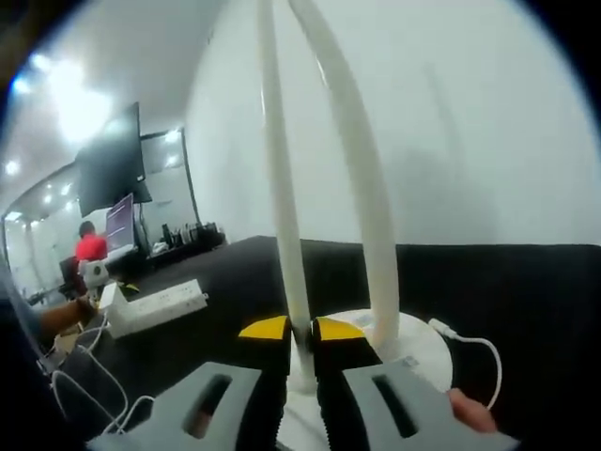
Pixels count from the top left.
> How far apart are the spot at [406, 359] and the spot at [183, 162] in real space, point to point? (in cm)
285.9
> Is the spot at [173, 117] at less than 100 centimeters from the camera? (yes/no)
no
> which is nearer, the spot at [183, 162] or the spot at [367, 184]
spot at [367, 184]
> If you measured from the camera, how much farther would the spot at [256, 295] be than the spot at [406, 359]? (in cm)
19.7
> depth of the spot at [242, 300]
(in cm)
28.6
> Depth of the spot at [165, 155] from the viewer? (in cm)
206.3
> I'd like to know the distance between the spot at [256, 295] and the spot at [173, 117]. (in cm)
270.2
